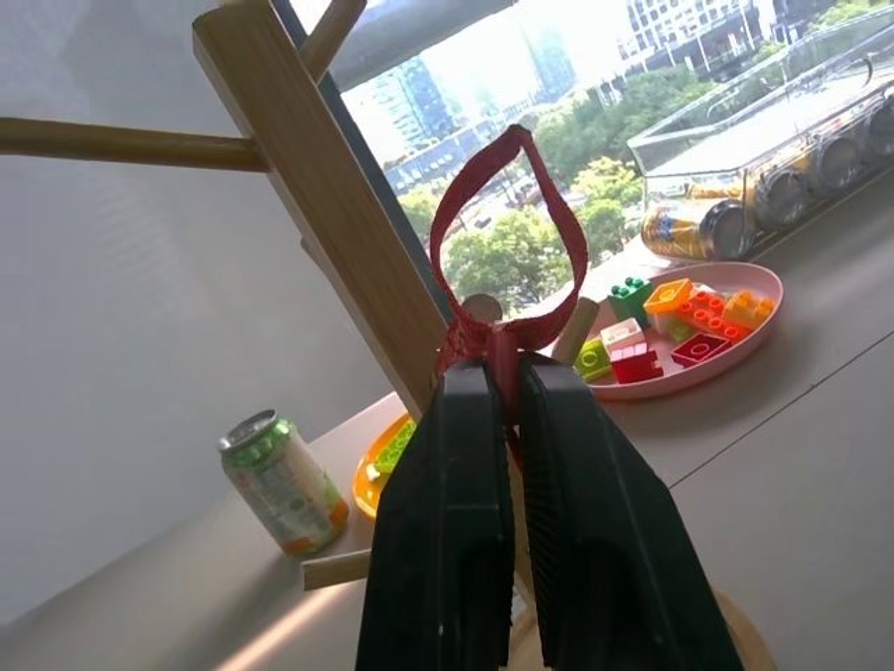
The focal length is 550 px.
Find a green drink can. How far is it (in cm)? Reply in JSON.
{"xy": [268, 462], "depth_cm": 42.9}
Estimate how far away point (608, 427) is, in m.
0.07
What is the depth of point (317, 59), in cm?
18.5
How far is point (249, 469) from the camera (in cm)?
42.6
